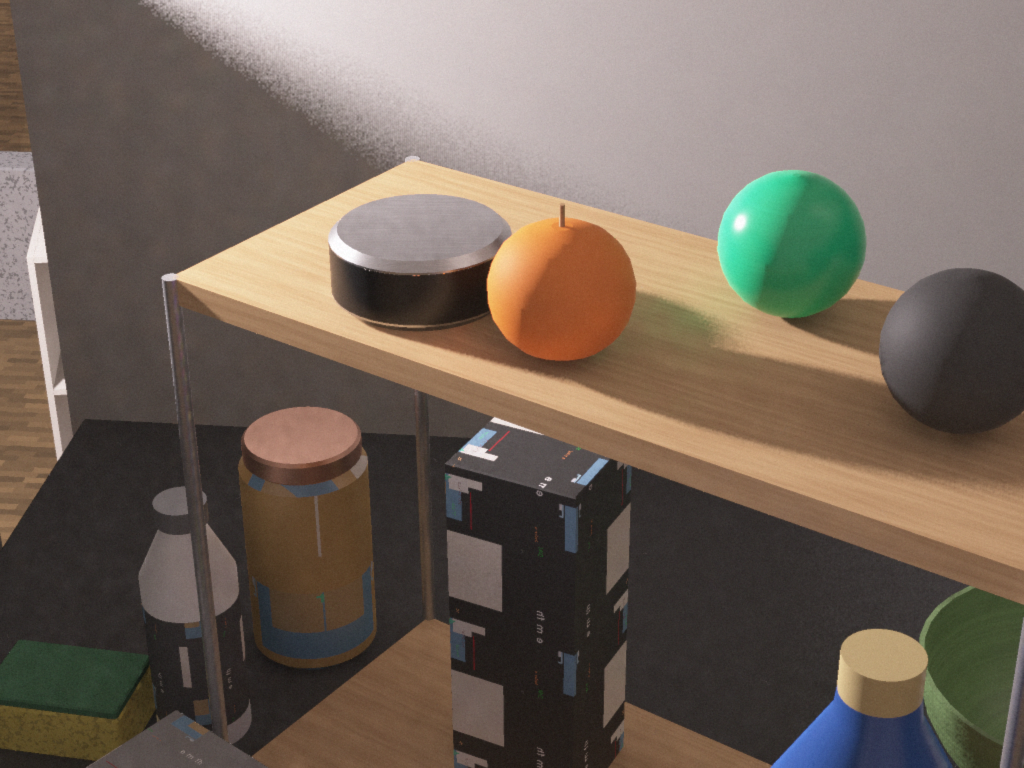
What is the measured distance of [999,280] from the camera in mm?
703

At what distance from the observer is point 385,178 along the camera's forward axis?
97.2 cm

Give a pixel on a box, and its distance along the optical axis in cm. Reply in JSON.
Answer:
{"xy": [536, 601], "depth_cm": 92.5}

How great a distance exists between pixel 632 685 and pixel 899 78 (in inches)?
17.44

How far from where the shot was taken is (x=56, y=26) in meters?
1.25

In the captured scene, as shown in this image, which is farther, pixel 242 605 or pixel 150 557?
pixel 242 605

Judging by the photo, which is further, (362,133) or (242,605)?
(362,133)

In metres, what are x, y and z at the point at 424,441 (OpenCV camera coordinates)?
(-0.053, 0.035, 1.081)

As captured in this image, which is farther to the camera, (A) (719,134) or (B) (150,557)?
(A) (719,134)

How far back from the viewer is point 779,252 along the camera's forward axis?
781 mm

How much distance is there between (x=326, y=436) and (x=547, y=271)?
0.36 m

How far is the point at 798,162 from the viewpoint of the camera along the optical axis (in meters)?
1.24

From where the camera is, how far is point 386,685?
108.7 cm

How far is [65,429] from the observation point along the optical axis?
2.02 m

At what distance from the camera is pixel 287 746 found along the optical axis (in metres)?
1.04

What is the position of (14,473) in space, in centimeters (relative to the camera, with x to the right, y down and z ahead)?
(-83.5, 15.0, 300.9)

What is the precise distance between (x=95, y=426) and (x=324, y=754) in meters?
0.46

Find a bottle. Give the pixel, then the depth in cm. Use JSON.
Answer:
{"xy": [182, 620], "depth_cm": 100.9}

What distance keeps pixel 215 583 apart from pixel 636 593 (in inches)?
12.25
